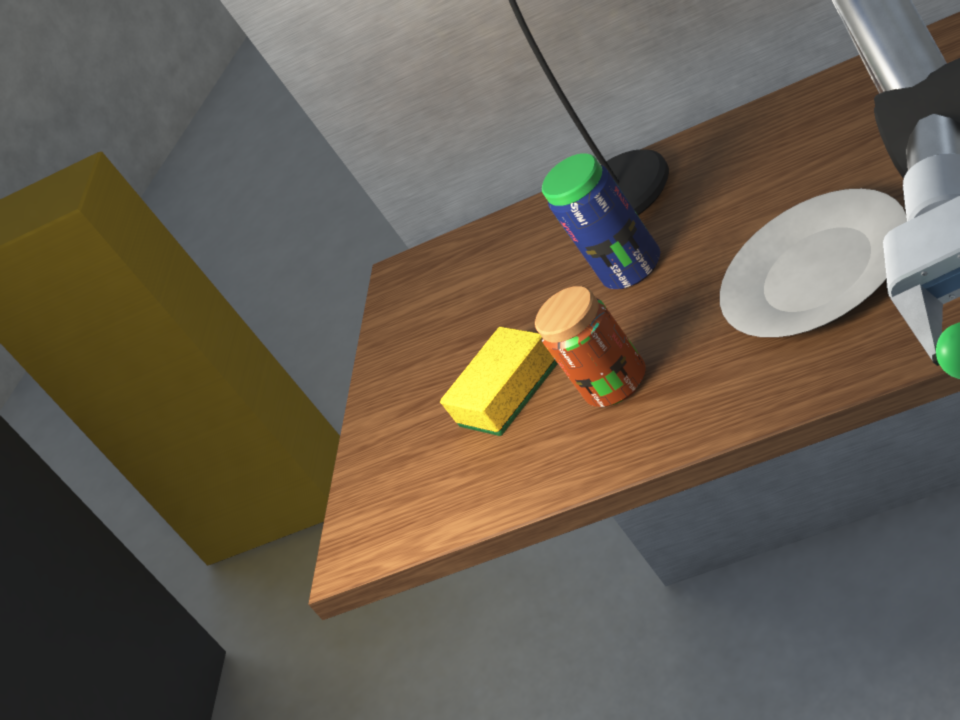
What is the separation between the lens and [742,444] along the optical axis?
2041mm

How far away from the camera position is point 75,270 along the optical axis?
339.0 cm

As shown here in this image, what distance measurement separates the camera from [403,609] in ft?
11.250

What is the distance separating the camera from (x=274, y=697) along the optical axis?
3.448 metres

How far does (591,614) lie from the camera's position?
10.449 ft

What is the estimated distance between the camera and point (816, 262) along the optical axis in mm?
2167

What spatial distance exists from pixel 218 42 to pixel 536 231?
291.2 centimetres

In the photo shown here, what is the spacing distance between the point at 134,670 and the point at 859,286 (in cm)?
163.2

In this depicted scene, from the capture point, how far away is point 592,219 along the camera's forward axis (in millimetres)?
2256

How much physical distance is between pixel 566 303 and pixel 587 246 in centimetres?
14.5

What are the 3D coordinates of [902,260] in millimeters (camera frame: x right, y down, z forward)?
(343, -81, 1799)

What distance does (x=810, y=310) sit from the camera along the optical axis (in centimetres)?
211.6

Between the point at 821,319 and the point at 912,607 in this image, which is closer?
the point at 821,319

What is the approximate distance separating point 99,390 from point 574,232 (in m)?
1.471

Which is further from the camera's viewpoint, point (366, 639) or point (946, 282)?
point (366, 639)

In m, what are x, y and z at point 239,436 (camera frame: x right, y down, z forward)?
(-0.390, 0.124, 3.593)

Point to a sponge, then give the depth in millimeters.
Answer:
[499,381], 2250 millimeters
